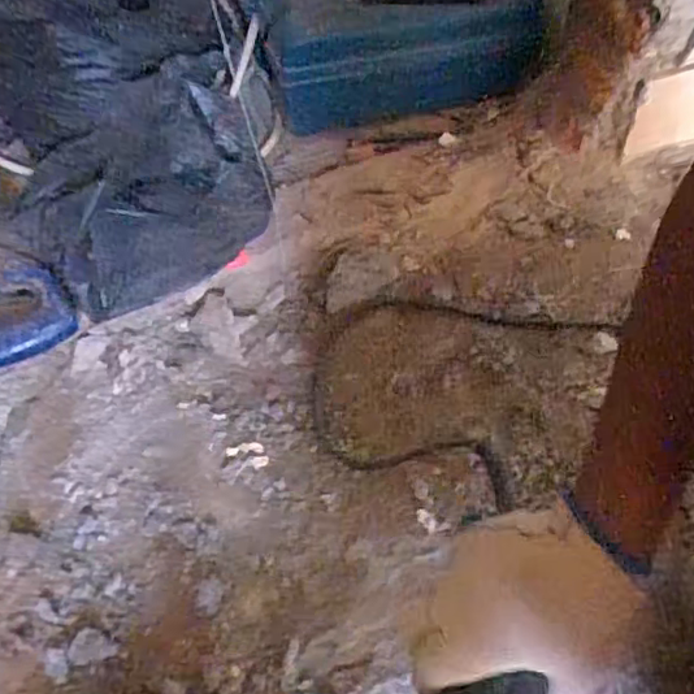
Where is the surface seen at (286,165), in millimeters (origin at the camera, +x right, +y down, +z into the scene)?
(-67, -207, 844)

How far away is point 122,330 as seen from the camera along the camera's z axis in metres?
0.71

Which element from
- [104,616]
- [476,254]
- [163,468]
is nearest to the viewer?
[104,616]

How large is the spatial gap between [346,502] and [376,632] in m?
0.11

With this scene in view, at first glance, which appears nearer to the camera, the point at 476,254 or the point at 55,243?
the point at 55,243

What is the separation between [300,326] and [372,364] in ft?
0.27

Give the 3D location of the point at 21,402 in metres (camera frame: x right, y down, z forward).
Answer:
(-0.284, 0.047, 0.680)

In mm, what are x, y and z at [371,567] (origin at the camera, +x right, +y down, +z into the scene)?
(21, 176, 606)

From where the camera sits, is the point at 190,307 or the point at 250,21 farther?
the point at 250,21

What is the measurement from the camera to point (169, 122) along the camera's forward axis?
0.73 meters

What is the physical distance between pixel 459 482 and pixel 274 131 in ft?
1.47

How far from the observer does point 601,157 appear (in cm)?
77.6

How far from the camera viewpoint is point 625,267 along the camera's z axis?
0.75 m

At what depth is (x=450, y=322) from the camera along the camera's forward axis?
719mm

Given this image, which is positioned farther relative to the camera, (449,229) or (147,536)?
(449,229)

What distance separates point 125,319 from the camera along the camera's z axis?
0.71 metres

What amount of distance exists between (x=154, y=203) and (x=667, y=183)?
54.8 centimetres

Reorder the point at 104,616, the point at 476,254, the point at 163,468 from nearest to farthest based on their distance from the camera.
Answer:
the point at 104,616, the point at 163,468, the point at 476,254

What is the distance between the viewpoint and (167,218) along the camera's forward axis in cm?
70.8

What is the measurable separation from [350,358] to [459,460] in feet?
0.47

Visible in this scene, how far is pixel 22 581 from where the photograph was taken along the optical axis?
0.61m

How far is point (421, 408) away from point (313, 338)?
0.13 meters

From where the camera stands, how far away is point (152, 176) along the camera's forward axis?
0.71 meters
